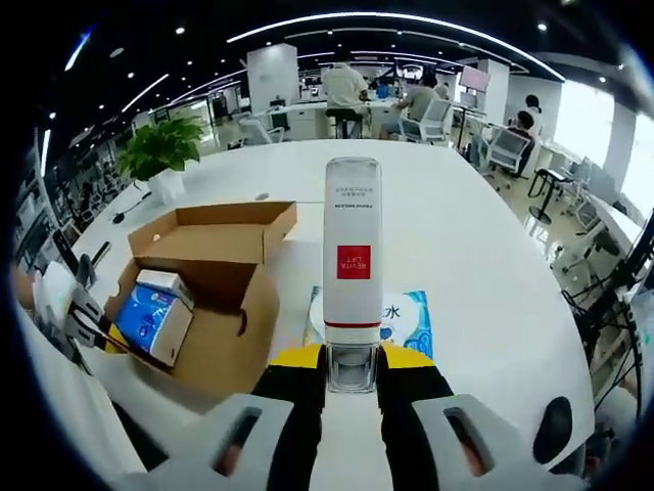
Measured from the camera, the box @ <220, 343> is 0.244 m away.
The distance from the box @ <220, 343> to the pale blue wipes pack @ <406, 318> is 0.246 m.
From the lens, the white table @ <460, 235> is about 0.400 m away.
